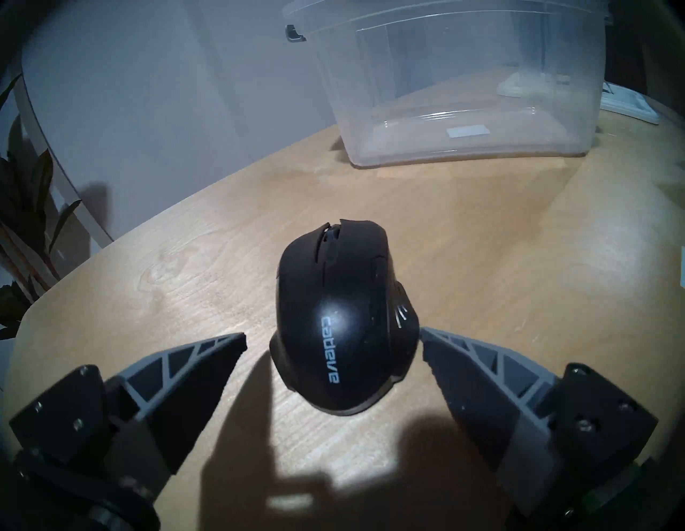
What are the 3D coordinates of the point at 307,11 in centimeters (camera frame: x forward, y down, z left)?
(17.5, -20.2, 2.4)

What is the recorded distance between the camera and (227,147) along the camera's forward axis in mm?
1229

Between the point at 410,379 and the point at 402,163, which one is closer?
the point at 410,379

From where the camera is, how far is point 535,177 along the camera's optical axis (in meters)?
0.191

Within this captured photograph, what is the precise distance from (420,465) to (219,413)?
94 mm

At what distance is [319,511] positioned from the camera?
80mm

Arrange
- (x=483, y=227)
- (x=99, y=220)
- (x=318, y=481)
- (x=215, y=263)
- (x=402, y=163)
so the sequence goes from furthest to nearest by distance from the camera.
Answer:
1. (x=99, y=220)
2. (x=402, y=163)
3. (x=215, y=263)
4. (x=483, y=227)
5. (x=318, y=481)

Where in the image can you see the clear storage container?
(462, 93)

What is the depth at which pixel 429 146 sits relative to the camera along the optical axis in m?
0.241

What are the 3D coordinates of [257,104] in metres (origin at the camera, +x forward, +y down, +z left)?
(1.098, -0.717, 0.362)

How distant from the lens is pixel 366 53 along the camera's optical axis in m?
0.193

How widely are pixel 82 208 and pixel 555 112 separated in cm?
146.5

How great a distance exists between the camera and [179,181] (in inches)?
46.22

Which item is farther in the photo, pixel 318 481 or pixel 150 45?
pixel 150 45

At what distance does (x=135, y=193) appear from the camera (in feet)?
3.547

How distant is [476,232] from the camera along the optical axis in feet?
0.538

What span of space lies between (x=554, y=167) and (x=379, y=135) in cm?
16.1

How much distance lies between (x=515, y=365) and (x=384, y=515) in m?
0.067
